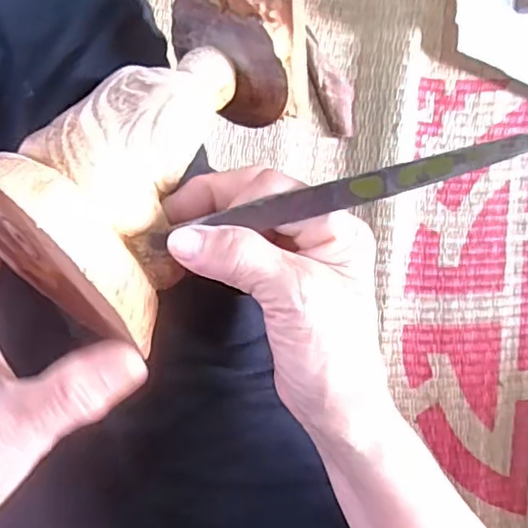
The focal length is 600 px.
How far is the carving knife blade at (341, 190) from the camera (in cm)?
24.3
